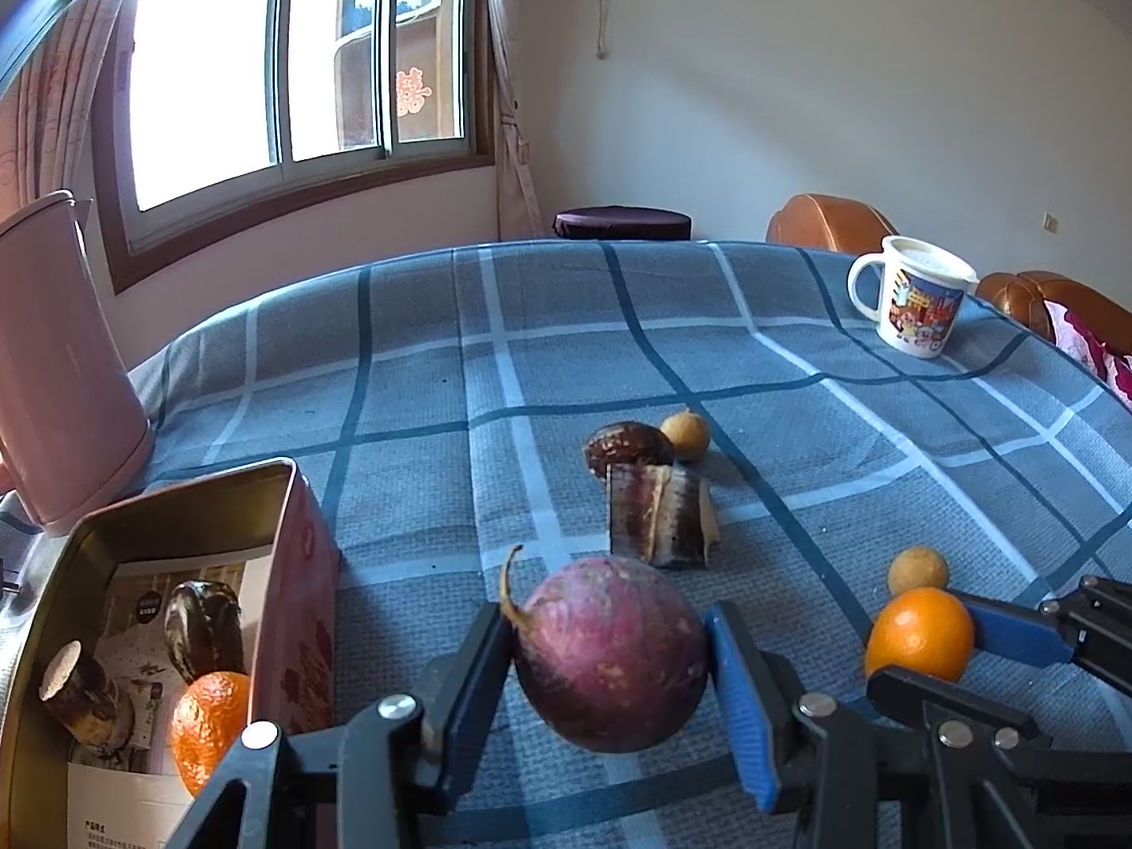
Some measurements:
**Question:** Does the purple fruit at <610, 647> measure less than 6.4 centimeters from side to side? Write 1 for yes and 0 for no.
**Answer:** 1

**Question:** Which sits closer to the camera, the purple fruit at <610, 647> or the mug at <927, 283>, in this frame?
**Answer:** Comparing how far the purple fruit at <610, 647> and the mug at <927, 283> are from the camera, the nearer is the purple fruit.

